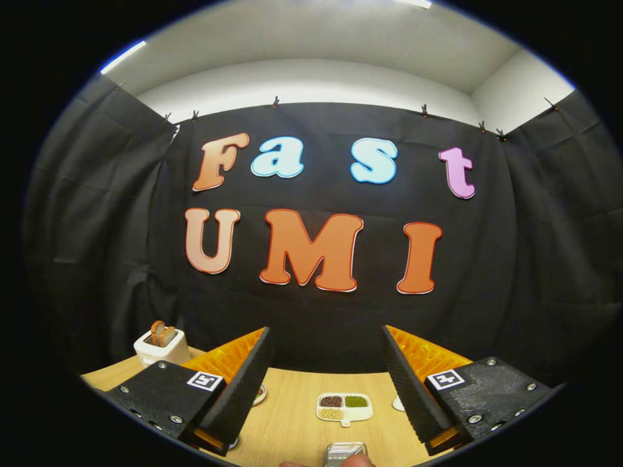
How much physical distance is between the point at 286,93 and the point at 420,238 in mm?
1056

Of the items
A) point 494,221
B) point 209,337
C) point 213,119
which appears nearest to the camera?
point 494,221

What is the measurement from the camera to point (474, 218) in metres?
0.648

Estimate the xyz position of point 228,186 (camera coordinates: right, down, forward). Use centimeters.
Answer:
(-34.6, -22.5, 82.2)

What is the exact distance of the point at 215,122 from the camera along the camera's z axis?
0.880 meters

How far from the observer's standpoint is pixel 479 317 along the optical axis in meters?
0.607

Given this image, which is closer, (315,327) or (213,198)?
(315,327)

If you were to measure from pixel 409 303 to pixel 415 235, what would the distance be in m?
0.284

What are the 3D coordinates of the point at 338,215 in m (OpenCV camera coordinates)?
(0.091, -0.071, 0.722)

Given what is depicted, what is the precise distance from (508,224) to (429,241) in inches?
16.94

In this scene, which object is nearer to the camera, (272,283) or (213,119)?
(272,283)

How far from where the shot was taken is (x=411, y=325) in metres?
0.653

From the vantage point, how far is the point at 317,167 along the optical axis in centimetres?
76.2

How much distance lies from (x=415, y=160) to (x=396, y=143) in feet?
0.363

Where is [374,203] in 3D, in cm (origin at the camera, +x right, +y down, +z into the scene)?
(21.8, -12.0, 71.2)

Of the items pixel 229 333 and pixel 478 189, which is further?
pixel 229 333

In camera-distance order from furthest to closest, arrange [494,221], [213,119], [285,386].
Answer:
[213,119] > [494,221] > [285,386]

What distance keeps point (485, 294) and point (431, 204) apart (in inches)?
19.20

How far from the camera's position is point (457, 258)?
64.8cm

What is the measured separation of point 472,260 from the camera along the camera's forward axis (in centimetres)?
63.8

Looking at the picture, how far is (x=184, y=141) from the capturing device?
2.922ft

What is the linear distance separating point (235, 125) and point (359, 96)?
0.633 metres

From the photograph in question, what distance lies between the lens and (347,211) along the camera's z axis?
725mm
